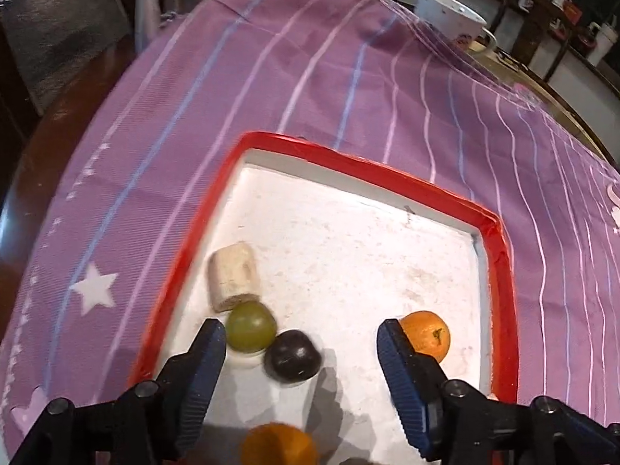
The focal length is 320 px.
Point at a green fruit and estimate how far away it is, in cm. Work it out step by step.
Position in the image: (250, 327)
Opposite edges: (247, 302), (254, 352)
Apparent size = sqrt((254 - 247)^2 + (352 - 302)^2) = 50 px
Real size ≈ 2.5 cm
Distance from the camera = focal length * real size / apparent size = 320 * 2.5 / 50 = 16.0 cm
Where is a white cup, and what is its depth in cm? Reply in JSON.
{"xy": [458, 23], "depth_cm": 30.5}
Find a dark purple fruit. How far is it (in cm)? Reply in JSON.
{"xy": [293, 360], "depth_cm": 14.7}
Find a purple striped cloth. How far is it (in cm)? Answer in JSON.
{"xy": [336, 68], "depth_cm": 27.4}
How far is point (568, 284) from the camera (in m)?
0.235
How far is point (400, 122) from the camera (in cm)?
26.0
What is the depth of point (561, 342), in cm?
20.3
